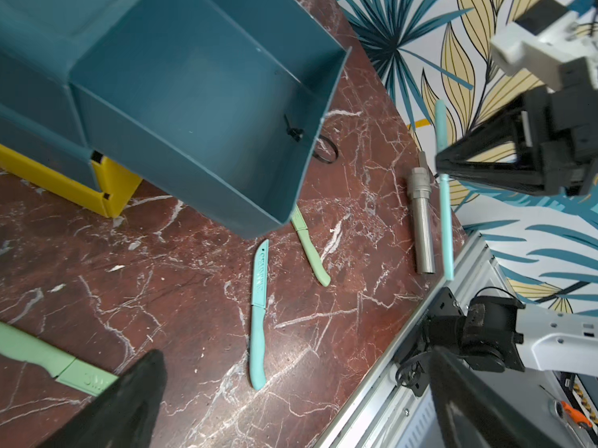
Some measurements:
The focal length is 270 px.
How far forward must the end effector still travel before its fingertips draw even with the green knife at (18,345)?
A. 17.8 in B. 8.2 in C. 3.8 in D. 38.9 in
C.
Based on this wrist cam shot, is the green knife at (18,345) left of where the TCP is now?
A. Yes B. No
A.
